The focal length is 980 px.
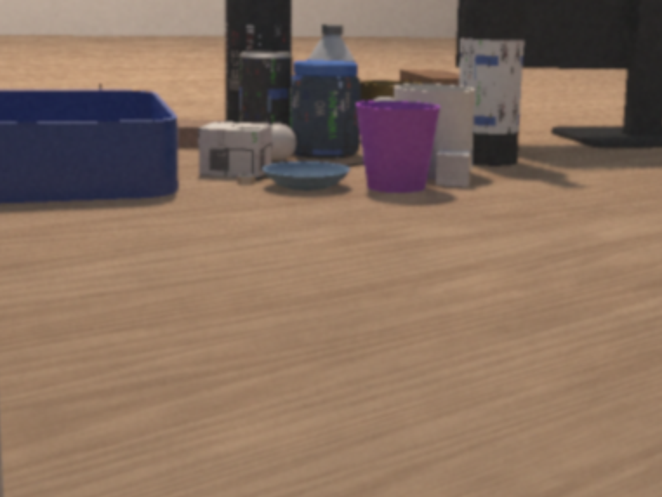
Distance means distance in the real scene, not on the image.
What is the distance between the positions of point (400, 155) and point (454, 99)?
120mm

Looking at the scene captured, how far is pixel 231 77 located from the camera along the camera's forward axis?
4.251ft

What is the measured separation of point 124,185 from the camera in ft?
3.086

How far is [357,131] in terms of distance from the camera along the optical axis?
1201 millimetres

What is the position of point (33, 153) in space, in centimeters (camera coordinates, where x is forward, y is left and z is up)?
(91.4, 26.7, 8.7)

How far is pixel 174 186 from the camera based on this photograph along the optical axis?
3.189 feet

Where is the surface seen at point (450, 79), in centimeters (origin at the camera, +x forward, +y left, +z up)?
(123.2, -15.3, 21.7)

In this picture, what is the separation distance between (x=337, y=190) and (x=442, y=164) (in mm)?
116

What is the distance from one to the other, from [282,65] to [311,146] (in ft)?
0.378

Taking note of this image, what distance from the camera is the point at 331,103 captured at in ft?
3.831

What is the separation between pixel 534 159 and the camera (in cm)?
121.6

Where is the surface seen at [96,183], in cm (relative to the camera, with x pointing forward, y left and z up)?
(93.4, 21.7, 6.2)

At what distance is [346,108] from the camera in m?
1.177

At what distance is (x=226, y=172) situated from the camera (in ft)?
3.489

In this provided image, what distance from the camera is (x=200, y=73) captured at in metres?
2.415
